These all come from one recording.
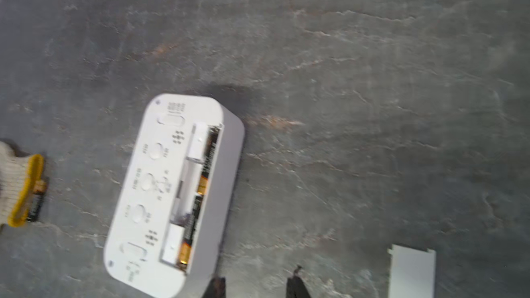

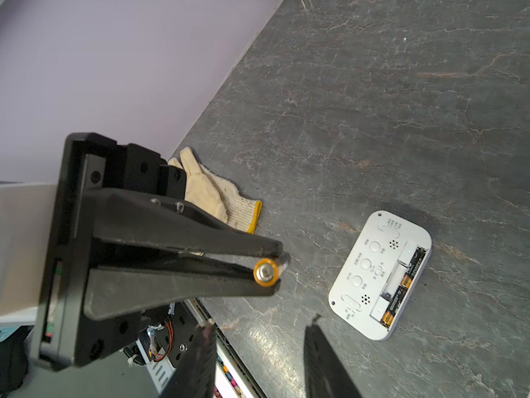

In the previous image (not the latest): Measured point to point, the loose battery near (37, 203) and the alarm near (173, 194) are 0.222 metres apart.
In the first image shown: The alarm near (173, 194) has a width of 0.086 metres.
